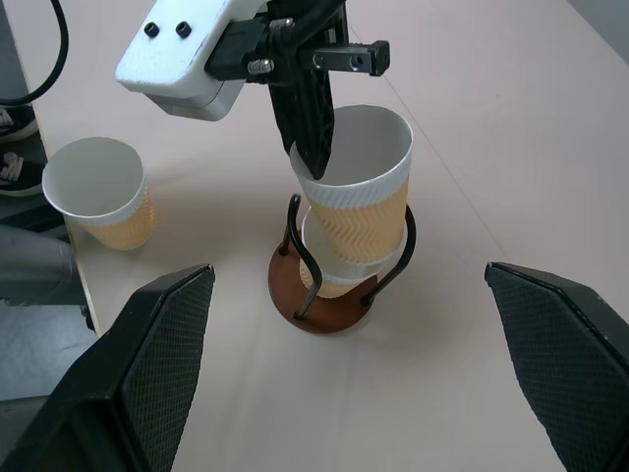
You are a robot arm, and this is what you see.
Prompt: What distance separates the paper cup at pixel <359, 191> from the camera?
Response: 20.5 cm

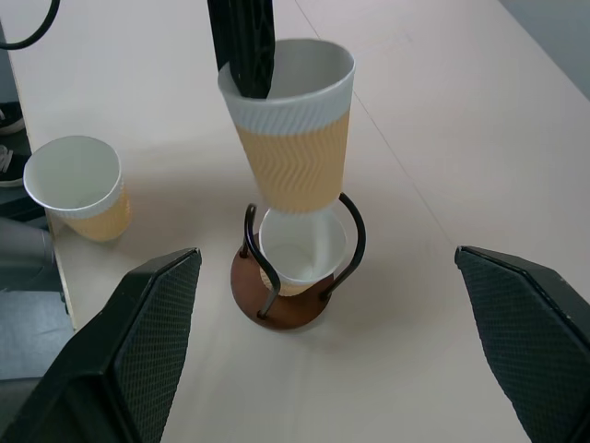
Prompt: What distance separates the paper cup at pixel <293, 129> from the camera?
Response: 16.6 cm

